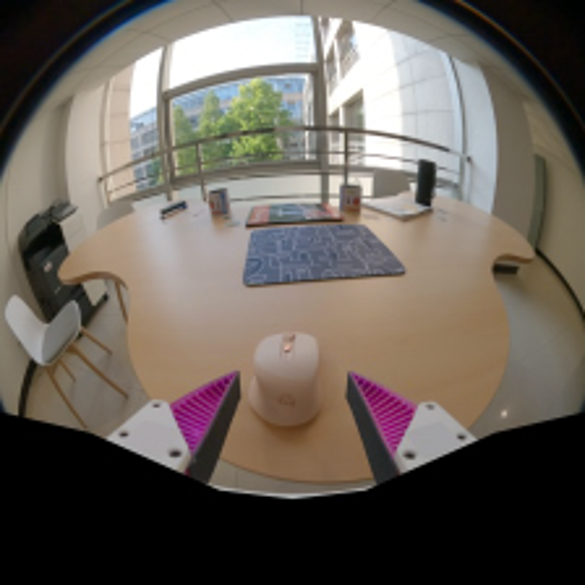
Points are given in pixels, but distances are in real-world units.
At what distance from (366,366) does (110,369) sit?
5.144 feet

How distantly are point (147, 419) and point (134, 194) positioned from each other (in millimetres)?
2796

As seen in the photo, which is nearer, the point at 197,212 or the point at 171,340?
the point at 171,340

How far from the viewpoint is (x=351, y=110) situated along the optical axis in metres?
1.689

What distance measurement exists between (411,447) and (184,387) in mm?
234

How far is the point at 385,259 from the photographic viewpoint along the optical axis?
0.426 m

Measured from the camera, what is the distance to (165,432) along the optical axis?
72 millimetres

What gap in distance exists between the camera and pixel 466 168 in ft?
5.272

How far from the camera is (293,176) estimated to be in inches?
73.28

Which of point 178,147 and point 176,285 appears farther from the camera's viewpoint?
point 178,147

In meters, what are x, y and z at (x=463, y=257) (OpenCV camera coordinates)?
(0.426, -0.086, 0.447)

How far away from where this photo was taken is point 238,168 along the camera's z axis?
1859mm

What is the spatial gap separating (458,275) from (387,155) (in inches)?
77.91

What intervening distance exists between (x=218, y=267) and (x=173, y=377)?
250mm

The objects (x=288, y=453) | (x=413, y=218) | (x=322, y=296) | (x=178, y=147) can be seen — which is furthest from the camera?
(x=178, y=147)

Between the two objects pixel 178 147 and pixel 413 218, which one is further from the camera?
pixel 178 147

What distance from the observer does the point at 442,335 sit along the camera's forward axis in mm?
262

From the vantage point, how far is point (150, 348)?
0.264 m

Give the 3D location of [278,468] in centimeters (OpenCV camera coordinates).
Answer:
(-1.3, 15.3, 15.2)

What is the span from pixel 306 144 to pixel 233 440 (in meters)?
2.144

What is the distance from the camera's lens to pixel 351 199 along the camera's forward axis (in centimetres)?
65.9

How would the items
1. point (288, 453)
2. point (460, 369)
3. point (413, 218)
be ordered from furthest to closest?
point (413, 218) → point (460, 369) → point (288, 453)

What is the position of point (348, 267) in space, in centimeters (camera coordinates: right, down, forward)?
(10.2, -4.4, 40.7)
